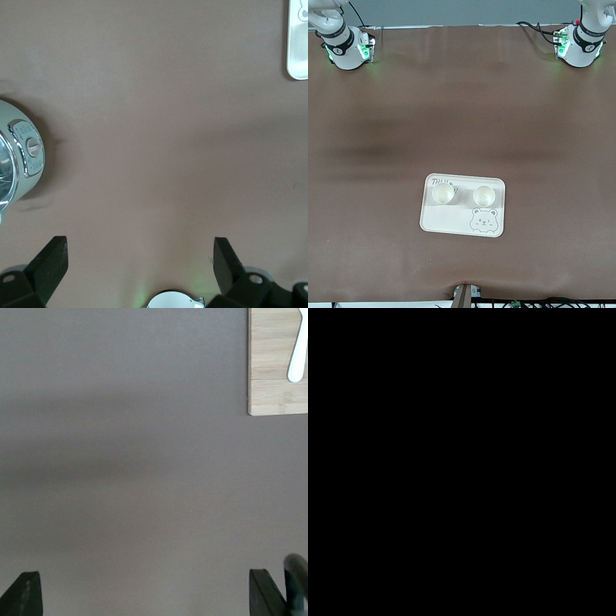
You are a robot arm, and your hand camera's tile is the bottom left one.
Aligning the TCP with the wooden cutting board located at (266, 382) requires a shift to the right.
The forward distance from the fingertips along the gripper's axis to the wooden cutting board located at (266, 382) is 37.8 centimetres.
